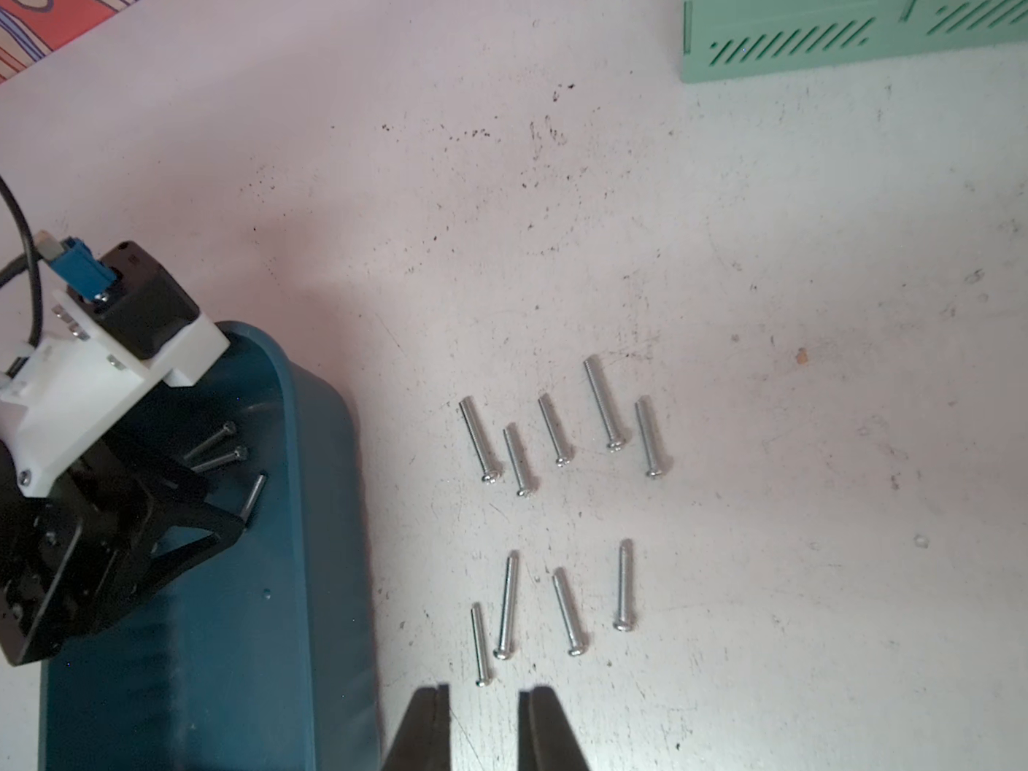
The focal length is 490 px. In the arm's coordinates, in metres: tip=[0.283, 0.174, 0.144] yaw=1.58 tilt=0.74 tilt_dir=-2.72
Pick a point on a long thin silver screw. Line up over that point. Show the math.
Long thin silver screw: at (562, 588)
Going straight down, the gripper lands at: (604, 621)
Offset right in the picture ~ -0.018 m
Offset up in the picture ~ 0.012 m
Picture right, in the arm's axes = (cos(yaw), sin(yaw)) = (cos(1.58), sin(1.58)) = (-0.009, 1.000)
Picture up, in the arm's axes = (-sin(yaw), cos(yaw)) = (-1.000, -0.009)
Move = offset right * picture right + offset up * picture up = -0.018 * (-0.009, 1.000) + 0.012 * (-1.000, -0.009) = (-0.012, -0.018) m
Goal = tip + move = (0.283, 0.174) + (-0.012, -0.018) = (0.271, 0.156) m
Length of the move = sqrt((-0.012)**2 + (-0.018)**2) = 0.022 m
Already lined up (within 0.02 m)? 0.022 >= 0.02, so no
